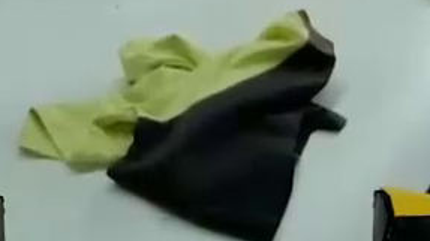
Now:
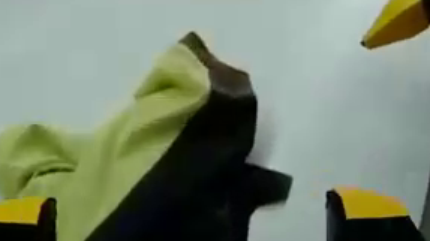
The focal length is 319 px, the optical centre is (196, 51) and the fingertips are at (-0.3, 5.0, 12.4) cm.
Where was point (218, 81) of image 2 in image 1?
[313, 38]
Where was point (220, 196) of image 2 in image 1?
[295, 107]
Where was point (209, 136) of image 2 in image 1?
[298, 69]
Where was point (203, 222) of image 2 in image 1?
[278, 118]
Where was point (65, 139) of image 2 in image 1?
[193, 49]
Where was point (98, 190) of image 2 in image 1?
[207, 82]
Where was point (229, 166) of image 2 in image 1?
[307, 91]
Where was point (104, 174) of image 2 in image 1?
[215, 75]
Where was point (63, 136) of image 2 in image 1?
[192, 47]
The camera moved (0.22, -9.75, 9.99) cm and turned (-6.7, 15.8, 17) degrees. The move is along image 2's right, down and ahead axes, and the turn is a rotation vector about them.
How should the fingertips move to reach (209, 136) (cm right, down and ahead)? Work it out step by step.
In image 1: (298, 69)
Lens distortion: small
Corrected for the turn = (298, 69) rotated by (6.7, -15.8, -17) degrees = (203, 15)
Disparity in y = 15 - 136 = -121 px
Pixels from centre = 15 - 51 = -36 px
Depth = (focal length · move down - pixels from centre · move ahead) / disparity = (319 · (-9.75) - (-36) · 9.99) / (-121) = (-3110.25 - (-359.64)) / (-121) = -2750.61 / (-121) = 22.7 cm
Right of the camera ≈ 1.0 cm
Down from the camera ≈ 6.2 cm
Offset = (right, down, depth) - fingertips = (1.0, 6.2, 22.7) - (-0.3, 5.0, 12.4) = (1.3, 1.2, 10.3) cm
Between the fingers? no
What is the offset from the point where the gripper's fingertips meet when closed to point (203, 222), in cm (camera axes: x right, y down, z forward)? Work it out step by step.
In image 1: (278, 118)
Lens distortion: too large to triangulate
Estimated depth ≈ 18.8 cm
Right of the camera ≈ 0.5 cm
Down from the camera ≈ 11.2 cm
Offset = (right, down, depth) - fingertips = (0.5, 11.2, 18.8) - (-0.3, 5.0, 12.4) = (0.8, 6.2, 6.4) cm
Between the fingers? no
